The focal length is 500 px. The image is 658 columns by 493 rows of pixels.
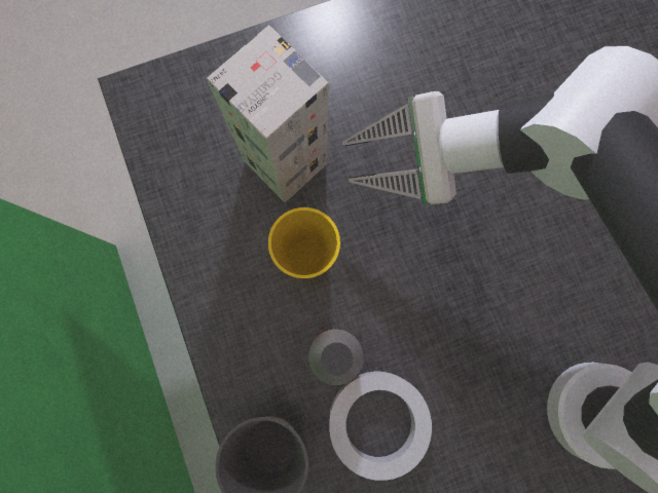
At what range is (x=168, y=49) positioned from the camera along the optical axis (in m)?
1.439

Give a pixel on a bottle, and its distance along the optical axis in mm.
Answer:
[335, 356], 465 mm

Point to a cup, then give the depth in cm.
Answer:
(261, 458), 55.6 cm

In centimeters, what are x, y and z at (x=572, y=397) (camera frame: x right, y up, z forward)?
(26.4, -16.4, 54.2)

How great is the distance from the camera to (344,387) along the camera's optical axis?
55.1cm

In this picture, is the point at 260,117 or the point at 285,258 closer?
the point at 260,117

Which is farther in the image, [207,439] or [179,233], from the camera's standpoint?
[207,439]

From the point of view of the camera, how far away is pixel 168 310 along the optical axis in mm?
1319

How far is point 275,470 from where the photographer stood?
554 mm

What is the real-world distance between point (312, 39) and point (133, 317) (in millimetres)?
907

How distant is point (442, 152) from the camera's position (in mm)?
454

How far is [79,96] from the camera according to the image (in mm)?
1412

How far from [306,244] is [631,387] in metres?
0.362

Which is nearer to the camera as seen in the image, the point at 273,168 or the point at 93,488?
the point at 273,168

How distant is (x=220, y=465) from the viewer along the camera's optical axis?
1.588ft

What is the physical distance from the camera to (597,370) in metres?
0.547

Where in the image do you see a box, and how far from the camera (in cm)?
[275, 111], 40.6 cm

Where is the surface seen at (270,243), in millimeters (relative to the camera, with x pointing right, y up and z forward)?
(-57, 3, 491)

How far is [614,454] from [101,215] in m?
1.289

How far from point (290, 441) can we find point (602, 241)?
1.442 feet
